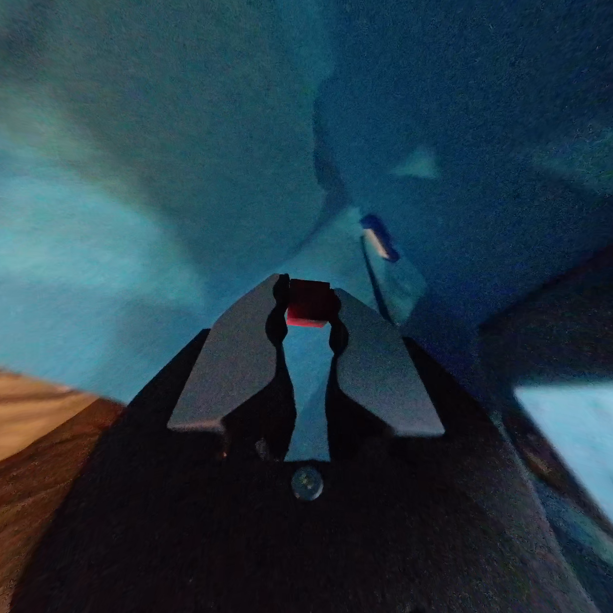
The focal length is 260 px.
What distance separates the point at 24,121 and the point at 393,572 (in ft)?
0.644

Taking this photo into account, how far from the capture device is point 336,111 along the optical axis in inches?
5.09

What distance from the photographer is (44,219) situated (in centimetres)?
13.6

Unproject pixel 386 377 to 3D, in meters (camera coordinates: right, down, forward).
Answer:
(0.024, 0.021, 0.076)

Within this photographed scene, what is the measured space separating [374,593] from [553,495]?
0.524 feet

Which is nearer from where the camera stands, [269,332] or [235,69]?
[269,332]

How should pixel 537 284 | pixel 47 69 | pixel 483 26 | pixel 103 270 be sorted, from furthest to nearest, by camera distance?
pixel 103 270 > pixel 47 69 > pixel 537 284 > pixel 483 26

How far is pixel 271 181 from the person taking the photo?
0.532 feet

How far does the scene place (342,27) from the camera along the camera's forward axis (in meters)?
0.092

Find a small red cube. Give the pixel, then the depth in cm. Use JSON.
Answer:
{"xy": [308, 306], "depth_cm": 12.5}

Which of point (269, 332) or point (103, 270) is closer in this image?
point (269, 332)

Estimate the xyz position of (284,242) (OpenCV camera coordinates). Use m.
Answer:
(-0.016, -0.047, 0.190)

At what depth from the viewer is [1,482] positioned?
0.269 m

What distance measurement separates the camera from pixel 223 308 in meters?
0.208

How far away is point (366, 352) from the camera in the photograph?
8.5 cm

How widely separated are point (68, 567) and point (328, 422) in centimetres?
24.4

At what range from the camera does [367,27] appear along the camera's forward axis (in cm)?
8.3

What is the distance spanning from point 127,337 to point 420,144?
0.221 metres
